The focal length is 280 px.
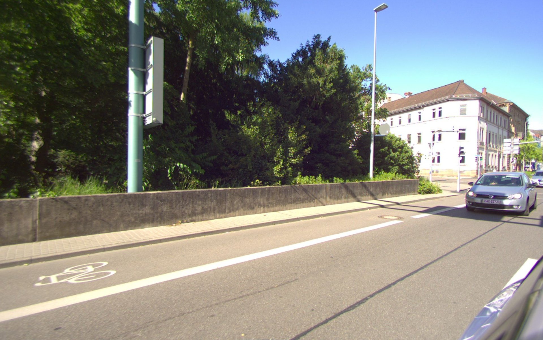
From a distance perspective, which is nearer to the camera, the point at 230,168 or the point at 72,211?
the point at 72,211

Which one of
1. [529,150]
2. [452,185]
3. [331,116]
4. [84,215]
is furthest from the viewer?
[529,150]

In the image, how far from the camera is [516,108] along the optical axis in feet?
204

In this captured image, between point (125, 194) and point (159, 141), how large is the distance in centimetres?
319

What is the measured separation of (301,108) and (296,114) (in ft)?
3.75

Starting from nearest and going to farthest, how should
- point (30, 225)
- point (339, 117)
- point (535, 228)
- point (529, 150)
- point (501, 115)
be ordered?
point (30, 225)
point (535, 228)
point (339, 117)
point (529, 150)
point (501, 115)

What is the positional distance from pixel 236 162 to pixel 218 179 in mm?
911

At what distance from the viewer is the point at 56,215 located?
17.6 ft

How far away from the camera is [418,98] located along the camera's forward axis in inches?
2173

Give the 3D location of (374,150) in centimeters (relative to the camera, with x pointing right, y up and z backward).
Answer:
(536, 78, -1407)

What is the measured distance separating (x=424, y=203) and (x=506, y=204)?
10.7 feet

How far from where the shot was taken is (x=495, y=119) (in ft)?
165

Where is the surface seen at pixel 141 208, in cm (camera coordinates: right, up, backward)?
(-287, -91, -636)

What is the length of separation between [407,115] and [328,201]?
5163 centimetres

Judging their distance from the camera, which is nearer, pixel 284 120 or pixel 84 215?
pixel 84 215

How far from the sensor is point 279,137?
12019 millimetres

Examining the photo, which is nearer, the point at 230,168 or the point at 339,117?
the point at 230,168

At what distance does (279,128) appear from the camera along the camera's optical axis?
39.0ft

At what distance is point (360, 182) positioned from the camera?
12.1 m

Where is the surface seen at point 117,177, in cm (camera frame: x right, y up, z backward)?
(-437, -29, -815)

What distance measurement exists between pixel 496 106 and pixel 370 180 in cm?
5269

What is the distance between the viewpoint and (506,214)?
30.9 feet

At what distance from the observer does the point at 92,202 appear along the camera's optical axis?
576cm
